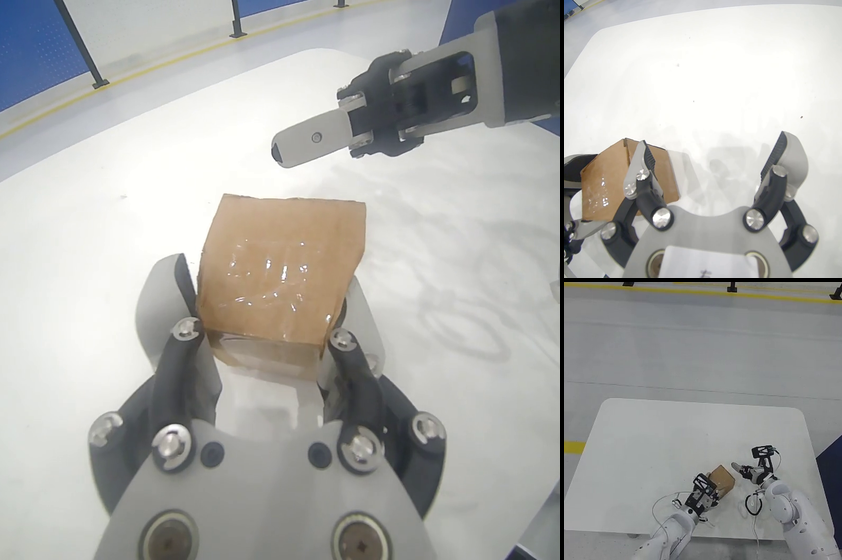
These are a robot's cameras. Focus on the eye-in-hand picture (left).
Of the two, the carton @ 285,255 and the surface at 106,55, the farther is the surface at 106,55.
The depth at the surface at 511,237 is 9 inches.
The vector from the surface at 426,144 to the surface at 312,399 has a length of 12 inches.
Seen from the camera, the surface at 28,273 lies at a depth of 9 inches.
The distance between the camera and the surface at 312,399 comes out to 6 inches.
